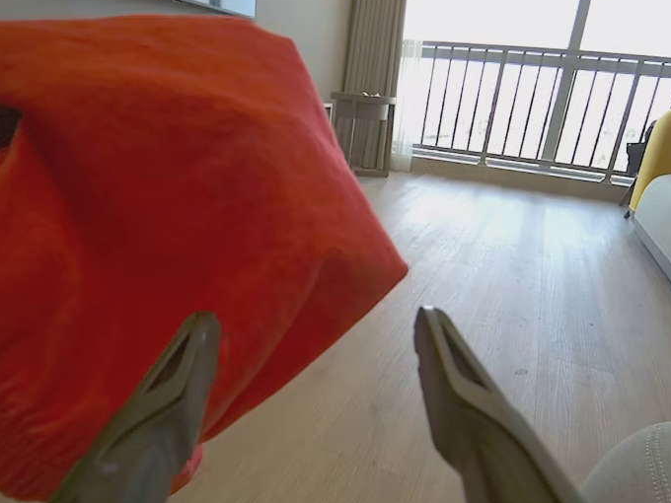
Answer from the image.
- Does the surface at (505,130) sit beyond the 200cm mark from the camera? (Y/N)
- Y
- As seen in the photo, which lies farther from the camera: the surface at (609,233) or the surface at (602,55)? Reply in plain English.
- From the camera's viewpoint, the farther of the surface at (609,233) and the surface at (602,55) is the surface at (602,55).
- Roughly how far is the surface at (660,366) from the surface at (505,130) in the actual scene? I need it in cm. No need to be exact. Reply in plain English.
- Measured point to point, the surface at (660,366) and the surface at (505,130) are 246cm apart.
